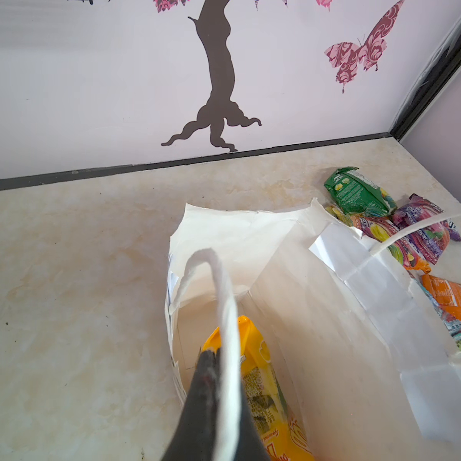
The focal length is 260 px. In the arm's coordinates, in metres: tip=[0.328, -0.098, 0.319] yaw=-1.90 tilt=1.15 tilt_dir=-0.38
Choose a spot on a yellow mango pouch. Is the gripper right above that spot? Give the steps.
Yellow mango pouch: pixel (279, 428)
Going straight down, the gripper lands at: (185, 420)
Gap right in the picture ≈ 0.094 m
Gap up in the picture ≈ -0.009 m
Picture right, in the arm's axes = (cos(yaw), sin(yaw)) = (cos(-1.90), sin(-1.90)) = (-0.323, -0.946)
Picture up, in the arm's axes = (-sin(yaw), cos(yaw)) = (0.946, -0.323)
Move = gap right × picture right + gap up × picture up = 0.094 × (-0.323, -0.946) + (-0.009) × (0.946, -0.323) = (-0.039, -0.086) m
Target = tip + move = (0.328, -0.098) + (-0.039, -0.086) = (0.289, -0.184) m
Length of the move = √((-0.039)² + (-0.086)²) = 0.094 m
Lined up (within 0.02 m)? 0.094 ≥ 0.02, so no
